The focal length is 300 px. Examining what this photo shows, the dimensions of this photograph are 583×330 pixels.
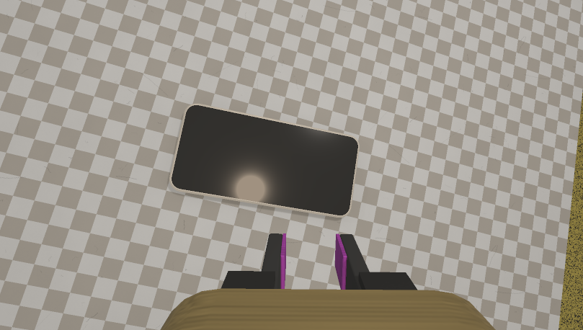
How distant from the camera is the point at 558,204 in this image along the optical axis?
0.30m

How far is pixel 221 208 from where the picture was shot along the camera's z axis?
248 millimetres

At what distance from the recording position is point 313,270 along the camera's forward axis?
0.832 ft

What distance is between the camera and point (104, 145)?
23.9 cm

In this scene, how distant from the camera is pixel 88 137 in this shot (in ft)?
0.78

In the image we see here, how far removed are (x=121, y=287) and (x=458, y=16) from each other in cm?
39.7

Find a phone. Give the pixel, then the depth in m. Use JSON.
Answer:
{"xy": [264, 161], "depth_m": 0.249}

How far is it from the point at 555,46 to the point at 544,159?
0.13 metres

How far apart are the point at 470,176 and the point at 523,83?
0.395ft

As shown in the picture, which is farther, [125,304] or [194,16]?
[194,16]

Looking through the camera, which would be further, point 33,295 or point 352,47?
point 352,47

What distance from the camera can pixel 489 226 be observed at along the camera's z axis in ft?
0.93

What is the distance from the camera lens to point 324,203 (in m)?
0.25

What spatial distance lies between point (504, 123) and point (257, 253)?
0.901ft

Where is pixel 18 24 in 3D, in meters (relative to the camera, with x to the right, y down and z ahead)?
(-0.217, -0.111, 0.239)

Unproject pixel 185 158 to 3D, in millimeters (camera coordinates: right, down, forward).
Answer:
(-85, -5, 240)

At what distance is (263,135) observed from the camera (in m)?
0.25
